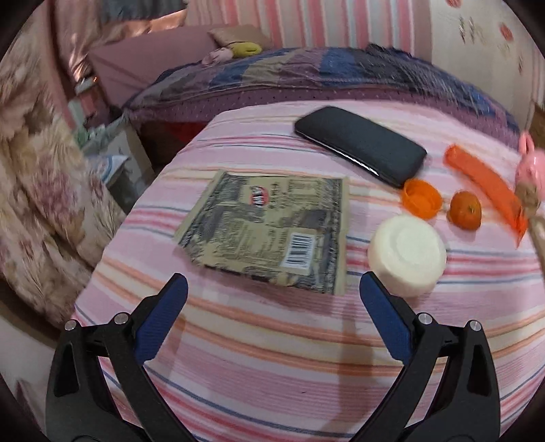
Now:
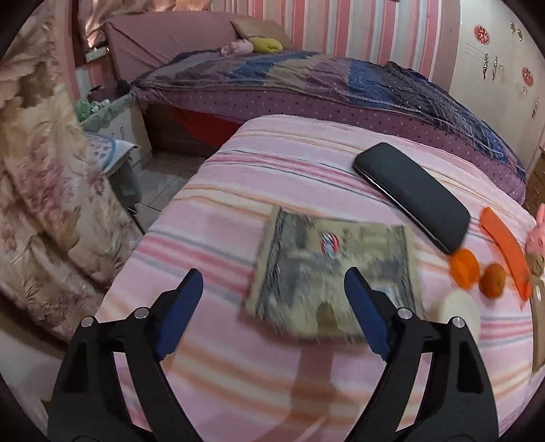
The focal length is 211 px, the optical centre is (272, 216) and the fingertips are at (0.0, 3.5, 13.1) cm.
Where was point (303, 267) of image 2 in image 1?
[227, 213]
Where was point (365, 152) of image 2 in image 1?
[305, 117]
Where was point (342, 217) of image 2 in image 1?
[275, 172]
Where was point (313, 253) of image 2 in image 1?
[241, 203]
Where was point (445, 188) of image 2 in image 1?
[395, 132]
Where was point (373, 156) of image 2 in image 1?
[313, 118]
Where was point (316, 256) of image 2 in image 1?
[242, 205]
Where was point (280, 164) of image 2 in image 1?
[230, 141]
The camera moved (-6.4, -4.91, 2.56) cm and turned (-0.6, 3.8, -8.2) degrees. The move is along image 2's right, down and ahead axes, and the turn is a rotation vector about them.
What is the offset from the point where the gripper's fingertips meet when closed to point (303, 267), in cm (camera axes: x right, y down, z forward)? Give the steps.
In image 1: (227, 213)
Lens distortion: small
With the camera's turn undone = (227, 213) rotated by (0.6, -3.8, 8.2) degrees = (213, 203)
Disparity in x = 213 - 303 = -90 px
Pixels from centre = 213 - 272 = -59 px
Depth = (focal length * move right - pixels from centre * move ahead) / disparity = (211 * (-6.4) - (-59) * 2.56) / (-90) = (-1350.4 - (-151.04)) / (-90) = -1199.36 / (-90) = 13.3 cm
Right of the camera = (x - centre x) * depth / focal length = (303 - 272) * 13.3 / 211 = 2.0 cm
Down from the camera = (y - centre y) * depth / focal length = (267 - 216) * 13.3 / 211 = 3.2 cm
Offset = (right, down, depth) - fingertips = (2.0, 3.2, 13.3) - (0.0, 3.5, 13.1) = (2.0, -0.3, 0.2) cm
Between the fingers? maybe
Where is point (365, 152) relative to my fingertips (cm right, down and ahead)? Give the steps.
In image 1: (305, 117)
Lens distortion: too large to triangulate
Depth ≈ 21.8 cm
Right of the camera ≈ 10.7 cm
Down from the camera ≈ -7.3 cm
Offset = (right, down, depth) - fingertips = (10.7, -7.3, 21.8) - (0.0, 3.5, 13.1) = (10.7, -10.8, 8.7) cm
Between the fingers? no
